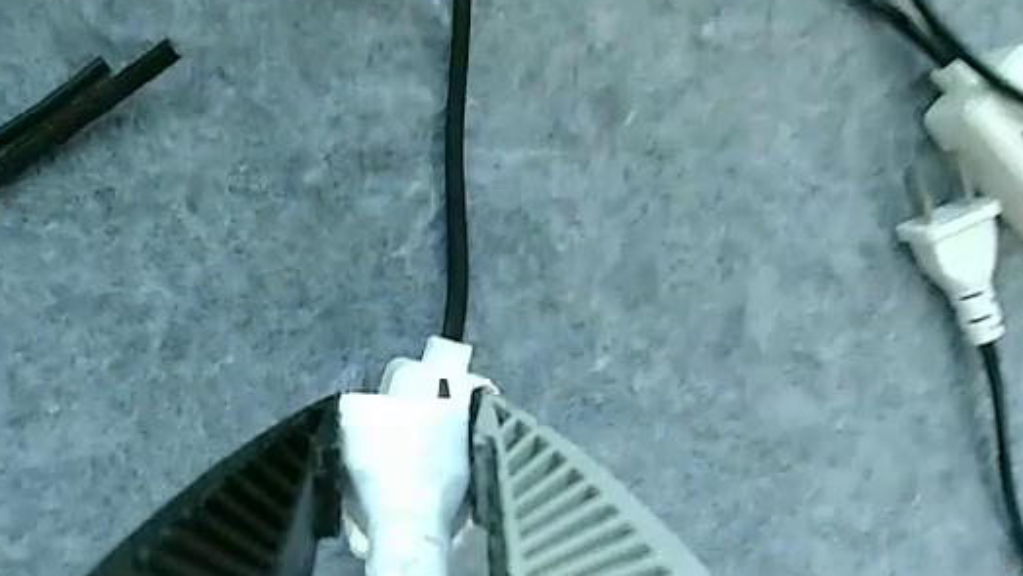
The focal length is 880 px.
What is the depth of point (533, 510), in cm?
10.6
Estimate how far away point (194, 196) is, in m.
0.222
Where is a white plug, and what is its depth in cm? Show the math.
Pixel: (405, 436)
Endpoints: (349, 475), (466, 496)
Apparent size = sqrt((466 - 349)^2 + (496 - 475)^2) = 119 px
Actual size: about 1.7 cm
Distance = focal length * actual size / apparent size = 880 * 1.7 / 119 = 12.6 cm
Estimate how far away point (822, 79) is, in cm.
24.0
